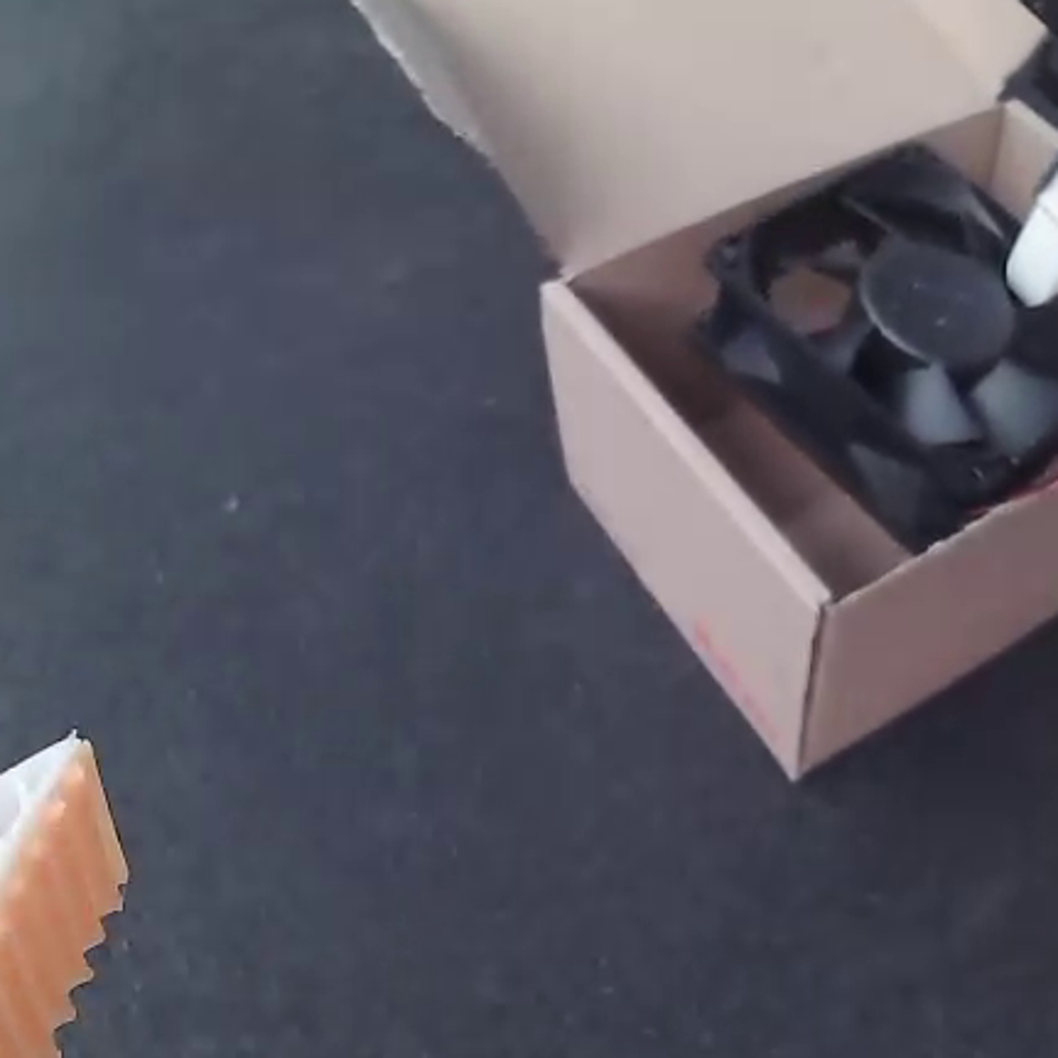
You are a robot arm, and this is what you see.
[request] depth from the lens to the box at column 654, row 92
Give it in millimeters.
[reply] 384 millimeters.
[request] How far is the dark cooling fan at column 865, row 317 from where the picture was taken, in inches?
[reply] 14.0 inches.
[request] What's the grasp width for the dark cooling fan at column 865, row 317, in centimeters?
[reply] 10.6 centimeters.
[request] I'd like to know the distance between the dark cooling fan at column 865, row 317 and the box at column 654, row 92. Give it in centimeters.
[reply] 9.7 centimeters.
